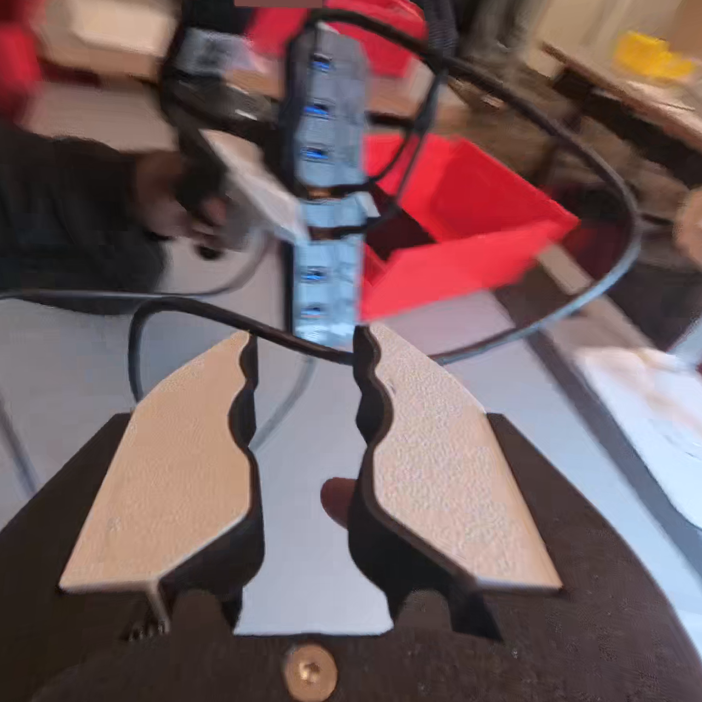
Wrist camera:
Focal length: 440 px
What's the front-to-back distance from the hub seen at <325, 122> to the spot at pixel <187, 74>, relative to the camera, in centimetres?
4 centimeters
What's the front-to-back distance from the spot at pixel <222, 406> to the spot at pixel <223, 80>, relative to the camera, in centimetres?
21 centimeters
What's the front-to-back distance from the spot at pixel <429, 480> to the spot at pixel <395, 144>, relative to the camera, in centimetres?
51 centimeters
What's the front-to-back distance from the spot at pixel <649, 520> to the spot at pixel <606, 337>, relative to the camera, in centimetres?
18 centimeters
Tell me the distance between the hub seen at <325, 122> and the spot at pixel <649, 520>. [centimetres]
43 centimeters
